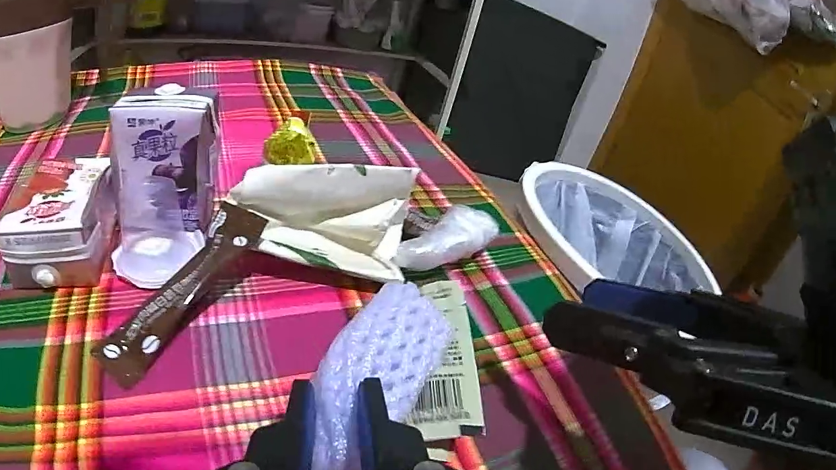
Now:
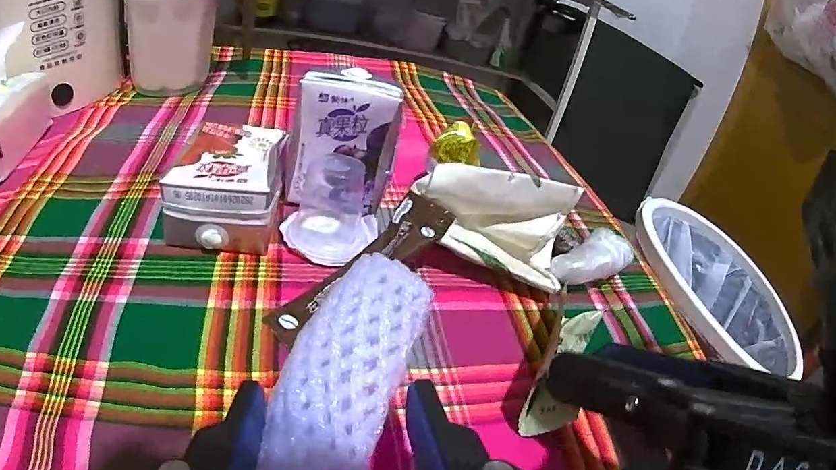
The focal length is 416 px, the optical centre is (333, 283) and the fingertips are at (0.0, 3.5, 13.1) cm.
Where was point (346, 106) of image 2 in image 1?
[153, 127]
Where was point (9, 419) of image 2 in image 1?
out of view
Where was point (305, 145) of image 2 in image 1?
[126, 171]
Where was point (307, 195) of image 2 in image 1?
[137, 219]
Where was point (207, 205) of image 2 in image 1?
[34, 247]
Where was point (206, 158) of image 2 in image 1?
[36, 199]
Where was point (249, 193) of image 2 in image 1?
[65, 231]
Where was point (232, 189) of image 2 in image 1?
[50, 230]
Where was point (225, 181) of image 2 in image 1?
[46, 222]
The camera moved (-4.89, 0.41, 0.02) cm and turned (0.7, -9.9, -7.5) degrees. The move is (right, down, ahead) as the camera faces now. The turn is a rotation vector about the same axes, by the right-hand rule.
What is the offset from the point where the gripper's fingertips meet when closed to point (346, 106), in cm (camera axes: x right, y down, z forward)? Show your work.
In image 1: (153, 127)
Lens distortion: too large to triangulate
Depth by eye ≈ 18.3 cm
Right of the camera ≈ 0.6 cm
Down from the camera ≈ -8.3 cm
Offset = (right, down, depth) - fingertips = (0.6, -8.3, 18.3) - (0.0, 3.5, 13.1) = (0.6, -11.8, 5.2) cm
If I closed now, would that point be between the fingertips? no
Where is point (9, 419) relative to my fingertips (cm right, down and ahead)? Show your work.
In image 1: out of view, so can't triangulate
Depth by eye ≈ 11.4 cm
Right of the camera ≈ -12.1 cm
Down from the camera ≈ 5.1 cm
Offset = (right, down, depth) - fingertips = (-12.1, 5.1, 11.4) - (0.0, 3.5, 13.1) = (-12.1, 1.6, -1.7) cm
If I closed now, would that point be between the fingertips? no
